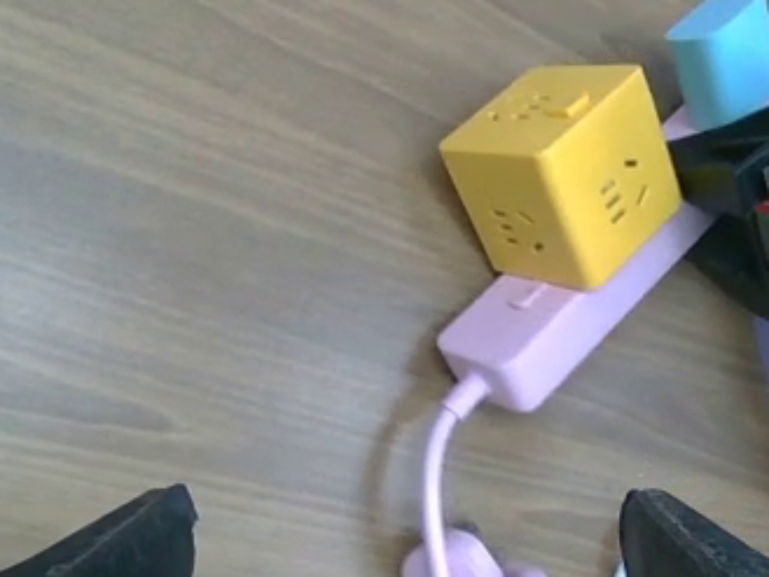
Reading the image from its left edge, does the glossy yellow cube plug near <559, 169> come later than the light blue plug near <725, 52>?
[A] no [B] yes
[A]
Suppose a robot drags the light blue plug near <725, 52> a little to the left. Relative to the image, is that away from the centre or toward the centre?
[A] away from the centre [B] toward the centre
[B]
